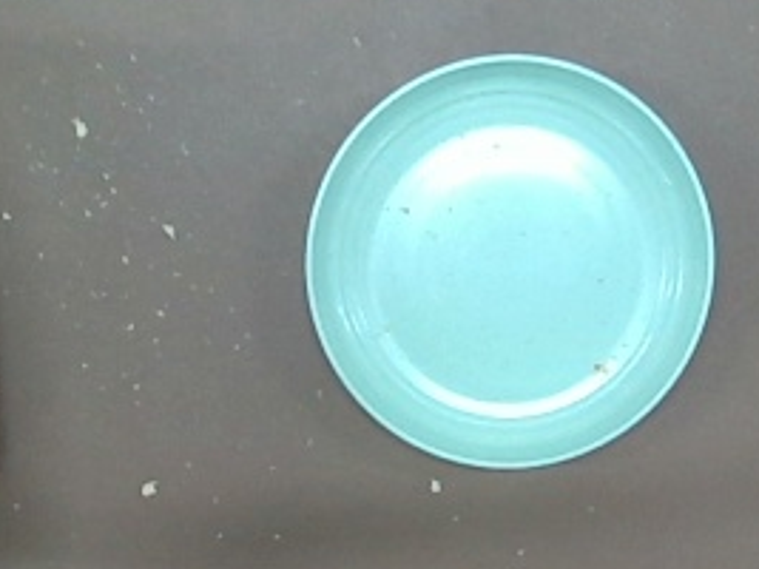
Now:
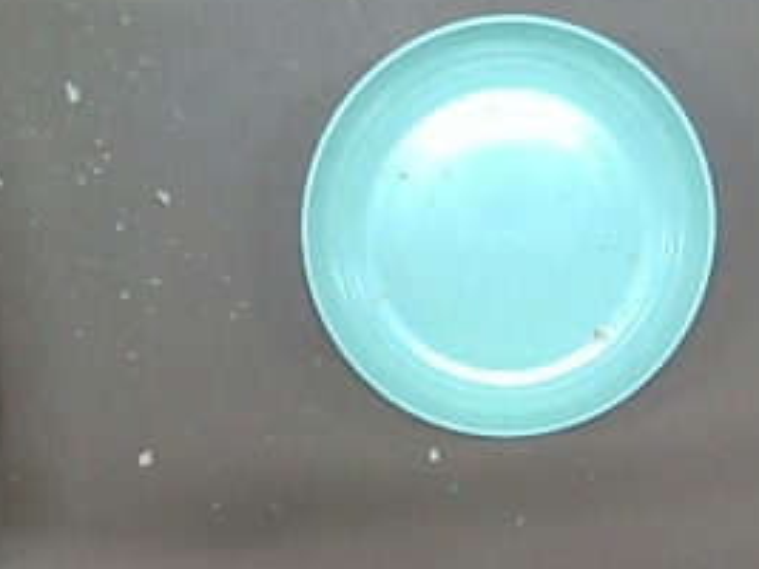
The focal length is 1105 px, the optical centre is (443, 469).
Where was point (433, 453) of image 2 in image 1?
[435, 484]
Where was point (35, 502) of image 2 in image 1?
[39, 531]
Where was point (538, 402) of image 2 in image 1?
[539, 434]
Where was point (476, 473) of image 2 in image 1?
[477, 504]
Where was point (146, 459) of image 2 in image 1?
[149, 489]
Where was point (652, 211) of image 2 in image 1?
[651, 247]
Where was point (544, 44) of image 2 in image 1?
[545, 82]
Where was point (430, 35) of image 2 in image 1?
[433, 74]
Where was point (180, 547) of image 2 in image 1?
out of view
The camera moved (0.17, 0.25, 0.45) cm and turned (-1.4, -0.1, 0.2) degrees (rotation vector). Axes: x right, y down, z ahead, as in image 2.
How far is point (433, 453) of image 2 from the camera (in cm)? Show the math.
Match in image 1: (435, 484)
Lens distortion: small
Corrected for the turn = (435, 484) rotated by (1.4, 0.1, -0.2) degrees = (437, 457)
Shift in x = 437 − 433 = 4 px, too small to triangulate
Depth ≈ 57.8 cm
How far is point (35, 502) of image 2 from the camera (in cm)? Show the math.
Match in image 1: (39, 531)
Lens distortion: small
Corrected for the turn = (39, 531) rotated by (1.4, 0.1, -0.2) degrees = (42, 505)
Shift in x = 42 − 35 = 7 px, too small to triangulate
Depth ≈ 58.4 cm
